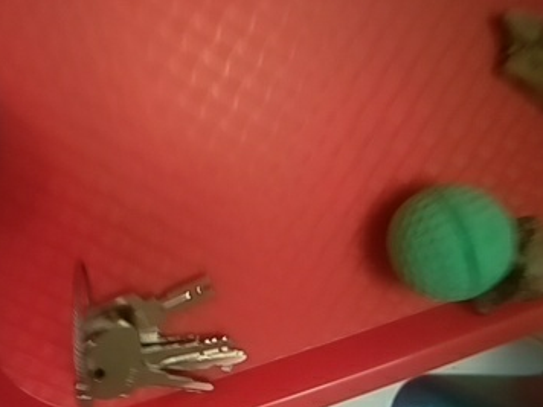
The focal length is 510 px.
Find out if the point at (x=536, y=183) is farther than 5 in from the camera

yes

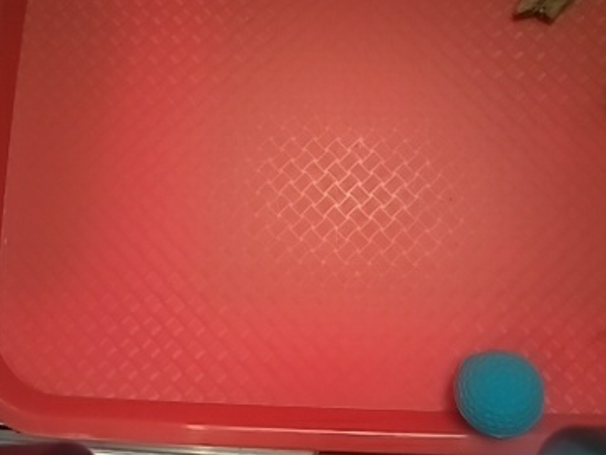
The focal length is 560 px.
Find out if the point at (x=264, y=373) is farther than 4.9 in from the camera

yes

